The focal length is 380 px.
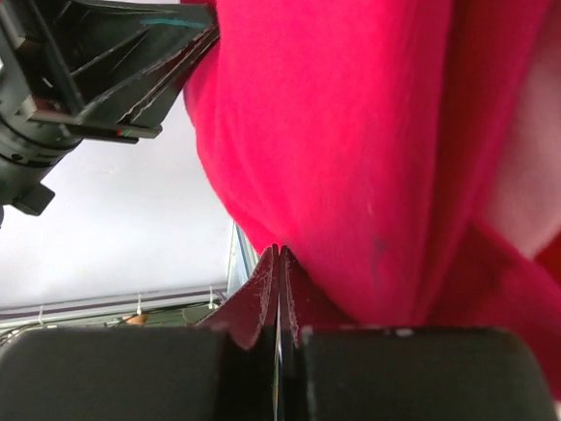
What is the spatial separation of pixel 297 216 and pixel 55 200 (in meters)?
0.54

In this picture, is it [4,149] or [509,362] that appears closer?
[509,362]

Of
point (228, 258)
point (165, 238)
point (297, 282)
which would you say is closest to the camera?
point (297, 282)

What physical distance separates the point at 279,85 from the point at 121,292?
28.41 inches

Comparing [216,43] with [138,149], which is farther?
[138,149]

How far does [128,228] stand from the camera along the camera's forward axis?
62.9 centimetres

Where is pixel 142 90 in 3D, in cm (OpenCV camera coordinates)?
(-7.1, -6.2, 19.3)

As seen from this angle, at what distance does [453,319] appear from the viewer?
0.09 m

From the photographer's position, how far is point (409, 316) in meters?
0.10

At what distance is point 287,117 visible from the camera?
12.4 centimetres

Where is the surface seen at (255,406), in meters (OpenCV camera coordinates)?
(-0.004, 0.030, 0.058)

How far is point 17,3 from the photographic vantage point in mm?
197

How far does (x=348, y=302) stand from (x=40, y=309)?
744 millimetres

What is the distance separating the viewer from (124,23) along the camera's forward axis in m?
0.19

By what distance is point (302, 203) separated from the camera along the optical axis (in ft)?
0.41

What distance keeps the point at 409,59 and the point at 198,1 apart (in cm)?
14.5

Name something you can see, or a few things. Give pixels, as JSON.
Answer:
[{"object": "crimson cloth", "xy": [345, 115]}]

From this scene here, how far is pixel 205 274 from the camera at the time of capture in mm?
779
